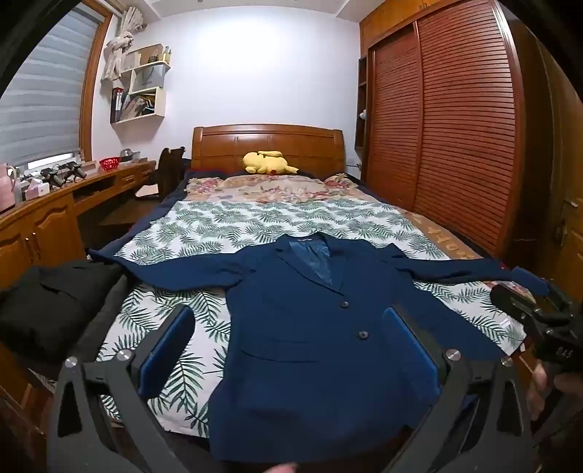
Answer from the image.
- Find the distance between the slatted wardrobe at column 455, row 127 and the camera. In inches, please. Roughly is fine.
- 31 inches or so.
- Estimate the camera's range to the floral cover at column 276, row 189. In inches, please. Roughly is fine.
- 62 inches from the camera.
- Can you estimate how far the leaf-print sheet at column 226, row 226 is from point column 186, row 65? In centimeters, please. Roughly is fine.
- Looks like 195 centimeters.
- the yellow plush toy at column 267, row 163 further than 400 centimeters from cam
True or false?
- False
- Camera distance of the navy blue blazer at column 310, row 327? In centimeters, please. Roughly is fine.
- Its depth is about 39 centimeters.
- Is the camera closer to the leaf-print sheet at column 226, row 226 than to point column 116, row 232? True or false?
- True
